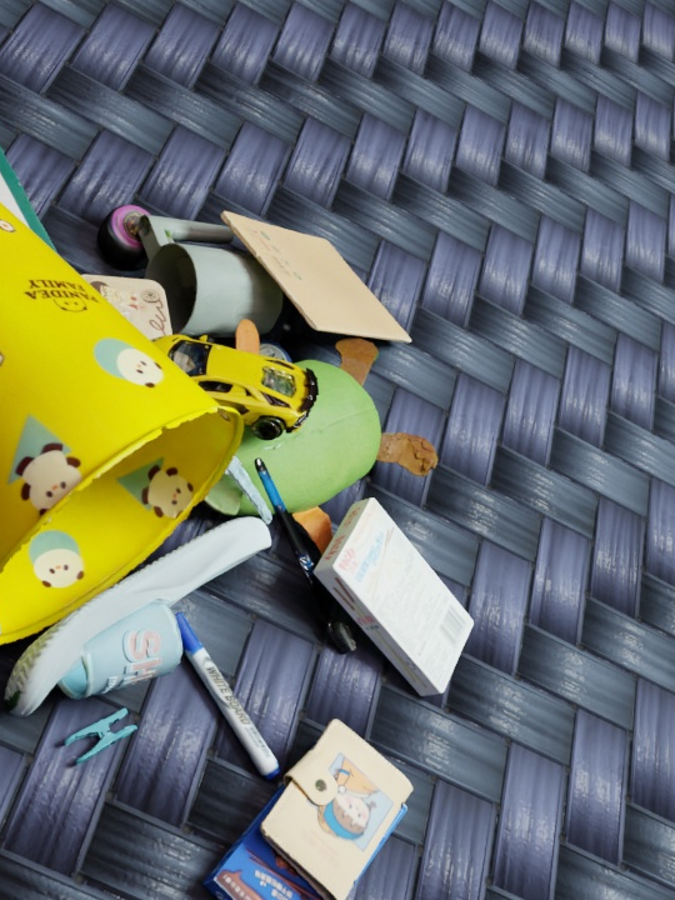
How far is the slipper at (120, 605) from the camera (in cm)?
84.4
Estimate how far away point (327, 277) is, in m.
1.093
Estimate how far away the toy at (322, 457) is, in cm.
100.4
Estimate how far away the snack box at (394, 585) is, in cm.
96.9
